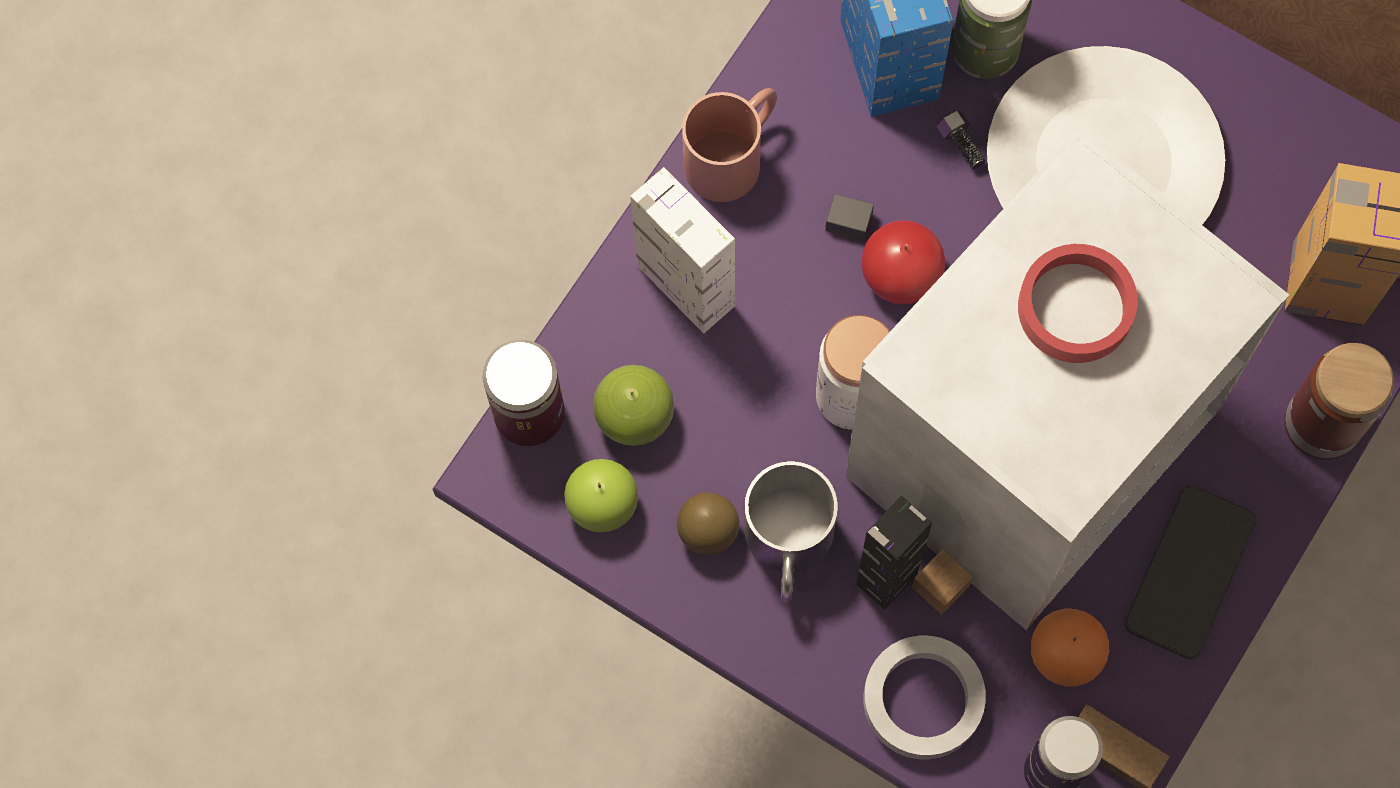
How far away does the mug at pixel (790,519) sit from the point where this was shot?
7.9ft
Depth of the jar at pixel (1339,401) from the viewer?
7.5ft
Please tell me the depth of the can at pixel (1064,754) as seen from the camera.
7.3ft
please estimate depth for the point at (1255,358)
8.1ft
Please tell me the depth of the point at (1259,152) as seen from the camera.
8.3ft
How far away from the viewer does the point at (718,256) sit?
7.6ft
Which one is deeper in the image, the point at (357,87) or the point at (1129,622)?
the point at (357,87)
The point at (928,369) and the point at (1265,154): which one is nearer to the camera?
the point at (928,369)
